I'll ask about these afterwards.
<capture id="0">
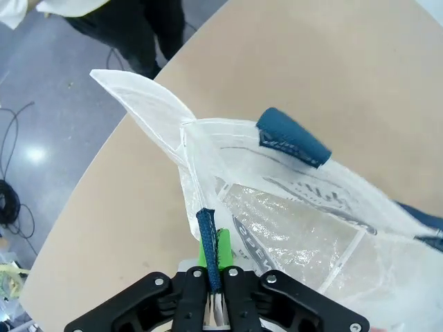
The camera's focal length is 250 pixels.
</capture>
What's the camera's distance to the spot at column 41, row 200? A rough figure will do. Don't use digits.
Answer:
one hundred thirty-six centimetres
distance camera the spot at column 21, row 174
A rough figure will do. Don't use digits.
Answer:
one hundred thirty-nine centimetres
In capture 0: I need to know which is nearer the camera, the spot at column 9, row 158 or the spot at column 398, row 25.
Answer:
the spot at column 398, row 25
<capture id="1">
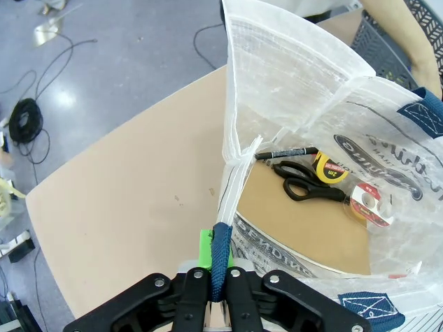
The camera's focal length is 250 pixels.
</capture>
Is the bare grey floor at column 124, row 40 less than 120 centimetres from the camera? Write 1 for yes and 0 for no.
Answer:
0
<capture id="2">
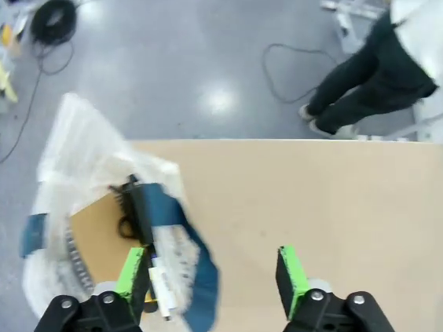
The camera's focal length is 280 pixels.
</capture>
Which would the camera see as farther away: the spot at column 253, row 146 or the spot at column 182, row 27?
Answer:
the spot at column 182, row 27
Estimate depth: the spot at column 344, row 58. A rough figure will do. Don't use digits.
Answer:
one hundred sixty-five centimetres
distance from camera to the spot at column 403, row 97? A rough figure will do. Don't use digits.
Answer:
eighty-six centimetres
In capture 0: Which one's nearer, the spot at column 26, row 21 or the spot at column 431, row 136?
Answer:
the spot at column 431, row 136
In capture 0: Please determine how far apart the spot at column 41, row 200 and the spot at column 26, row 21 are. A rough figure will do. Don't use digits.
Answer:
one hundred sixty-eight centimetres
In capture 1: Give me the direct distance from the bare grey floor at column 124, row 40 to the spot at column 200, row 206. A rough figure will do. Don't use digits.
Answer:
one hundred fifty-six centimetres
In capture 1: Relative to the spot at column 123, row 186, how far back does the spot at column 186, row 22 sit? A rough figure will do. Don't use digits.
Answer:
one hundred seven centimetres
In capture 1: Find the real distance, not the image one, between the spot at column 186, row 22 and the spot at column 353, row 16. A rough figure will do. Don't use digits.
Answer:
one hundred thirty-four centimetres
